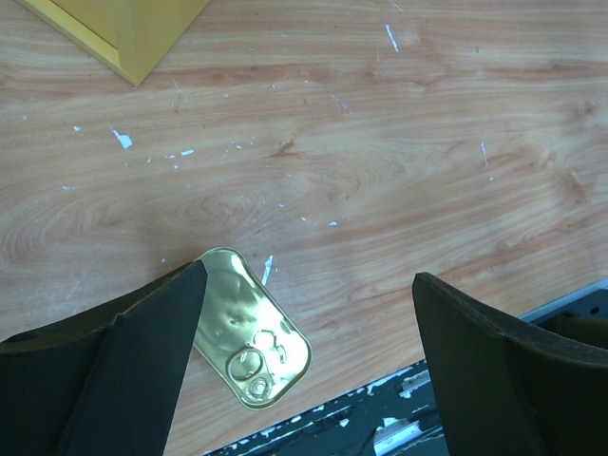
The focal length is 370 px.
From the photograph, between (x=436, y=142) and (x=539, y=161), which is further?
(x=539, y=161)

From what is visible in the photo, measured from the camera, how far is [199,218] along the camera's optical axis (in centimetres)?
26.7

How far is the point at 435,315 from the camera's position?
0.122 metres

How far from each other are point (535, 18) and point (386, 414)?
0.461 m

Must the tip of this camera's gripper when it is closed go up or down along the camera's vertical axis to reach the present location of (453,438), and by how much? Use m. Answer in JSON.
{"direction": "down", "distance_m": 0.041}

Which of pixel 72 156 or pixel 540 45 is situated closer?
pixel 72 156

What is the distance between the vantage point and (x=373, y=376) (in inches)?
12.27

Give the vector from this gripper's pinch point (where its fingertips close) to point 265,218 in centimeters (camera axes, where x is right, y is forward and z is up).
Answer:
(-3.3, 13.6, 2.8)

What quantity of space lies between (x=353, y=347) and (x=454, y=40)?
0.318m

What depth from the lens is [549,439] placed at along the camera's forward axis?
66mm

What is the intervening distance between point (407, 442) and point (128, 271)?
0.879 feet

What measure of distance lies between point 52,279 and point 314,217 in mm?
185

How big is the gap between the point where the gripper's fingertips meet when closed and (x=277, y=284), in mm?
140

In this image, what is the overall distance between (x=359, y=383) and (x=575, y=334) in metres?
0.231

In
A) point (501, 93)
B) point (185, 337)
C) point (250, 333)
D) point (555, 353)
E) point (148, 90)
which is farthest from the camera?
point (501, 93)

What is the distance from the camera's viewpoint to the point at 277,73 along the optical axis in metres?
0.298

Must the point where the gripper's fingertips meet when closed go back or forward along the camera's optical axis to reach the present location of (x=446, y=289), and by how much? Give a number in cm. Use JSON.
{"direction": "back", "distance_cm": 2.9}

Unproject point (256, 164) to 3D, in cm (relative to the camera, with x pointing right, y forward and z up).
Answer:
(-4.1, 28.6, 5.1)

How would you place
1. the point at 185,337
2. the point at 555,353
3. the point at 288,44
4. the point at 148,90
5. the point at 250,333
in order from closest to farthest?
1. the point at 555,353
2. the point at 185,337
3. the point at 250,333
4. the point at 148,90
5. the point at 288,44

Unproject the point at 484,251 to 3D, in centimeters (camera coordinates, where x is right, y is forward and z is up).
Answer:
(17.4, 36.9, -2.0)

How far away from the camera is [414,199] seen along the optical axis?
34.1 cm

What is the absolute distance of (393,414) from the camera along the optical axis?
1.039ft

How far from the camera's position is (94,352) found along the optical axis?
0.075 m

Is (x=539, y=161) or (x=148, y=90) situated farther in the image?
(x=539, y=161)

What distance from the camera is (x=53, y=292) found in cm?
23.0

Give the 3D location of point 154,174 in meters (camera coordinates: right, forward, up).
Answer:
(-0.108, 0.257, 0.040)

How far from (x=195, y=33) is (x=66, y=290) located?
0.202 m
